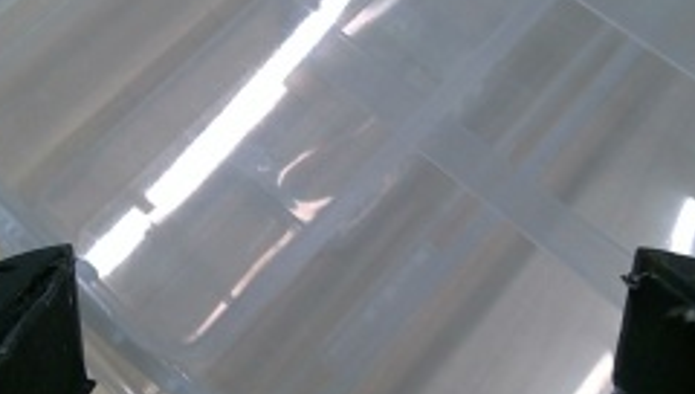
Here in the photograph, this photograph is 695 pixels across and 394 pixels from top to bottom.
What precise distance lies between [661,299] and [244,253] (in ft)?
0.749

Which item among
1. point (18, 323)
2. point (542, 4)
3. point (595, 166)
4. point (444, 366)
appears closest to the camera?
point (18, 323)

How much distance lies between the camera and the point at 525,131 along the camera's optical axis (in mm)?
335

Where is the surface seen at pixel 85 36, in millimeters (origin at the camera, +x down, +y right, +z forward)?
(-87, -143, 336)

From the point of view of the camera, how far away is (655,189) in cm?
32.9

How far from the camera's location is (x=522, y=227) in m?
0.315

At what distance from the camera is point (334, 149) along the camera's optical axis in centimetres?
32.3

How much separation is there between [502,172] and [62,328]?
26.9cm

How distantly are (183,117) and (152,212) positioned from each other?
54 millimetres

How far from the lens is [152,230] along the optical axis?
11.73 inches

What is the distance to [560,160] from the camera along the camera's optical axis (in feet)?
1.085

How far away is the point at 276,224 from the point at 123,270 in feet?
0.251

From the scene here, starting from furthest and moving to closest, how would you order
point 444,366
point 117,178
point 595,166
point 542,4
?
point 542,4
point 595,166
point 117,178
point 444,366

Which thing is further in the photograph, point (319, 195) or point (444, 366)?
point (319, 195)

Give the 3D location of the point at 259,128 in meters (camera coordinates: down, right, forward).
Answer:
(-0.034, -0.046, 0.324)

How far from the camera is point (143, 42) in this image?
0.337 meters

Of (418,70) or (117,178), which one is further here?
(418,70)

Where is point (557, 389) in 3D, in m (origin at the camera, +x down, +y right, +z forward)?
(0.087, 0.094, 0.287)

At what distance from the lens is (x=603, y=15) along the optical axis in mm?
367

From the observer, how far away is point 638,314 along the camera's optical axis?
95 millimetres

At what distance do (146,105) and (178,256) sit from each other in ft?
0.277

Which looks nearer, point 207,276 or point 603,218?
point 207,276

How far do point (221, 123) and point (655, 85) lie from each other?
0.756 ft
